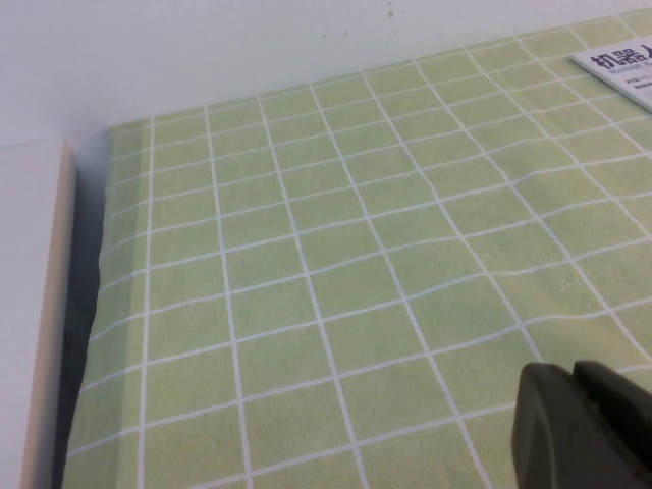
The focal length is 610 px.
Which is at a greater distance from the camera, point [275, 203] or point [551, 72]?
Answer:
point [551, 72]
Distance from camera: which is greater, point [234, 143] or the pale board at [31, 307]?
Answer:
point [234, 143]
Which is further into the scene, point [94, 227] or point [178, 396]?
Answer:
point [94, 227]
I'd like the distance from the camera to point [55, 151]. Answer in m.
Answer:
0.564
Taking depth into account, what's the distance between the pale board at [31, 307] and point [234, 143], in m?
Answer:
0.216
